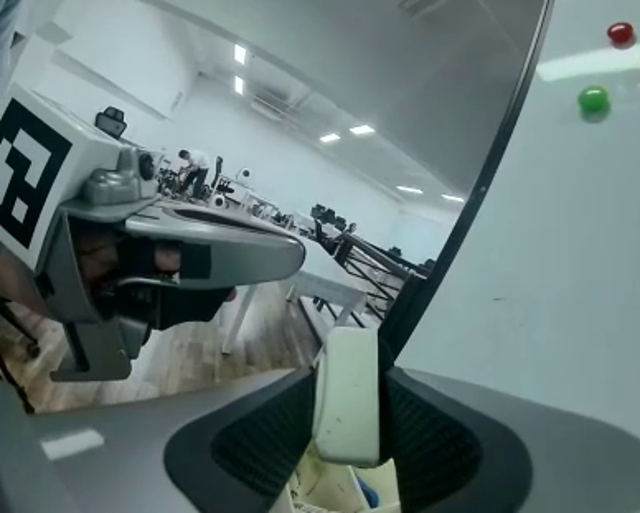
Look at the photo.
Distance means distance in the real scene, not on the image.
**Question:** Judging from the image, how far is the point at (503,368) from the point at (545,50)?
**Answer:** 361 mm

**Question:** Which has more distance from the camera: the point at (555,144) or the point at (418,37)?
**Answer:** the point at (418,37)

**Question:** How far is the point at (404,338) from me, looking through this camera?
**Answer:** 254 mm

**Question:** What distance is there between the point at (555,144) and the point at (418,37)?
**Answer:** 3219 mm

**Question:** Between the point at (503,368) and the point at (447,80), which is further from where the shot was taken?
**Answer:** the point at (447,80)

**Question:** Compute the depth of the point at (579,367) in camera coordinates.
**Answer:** 100 mm

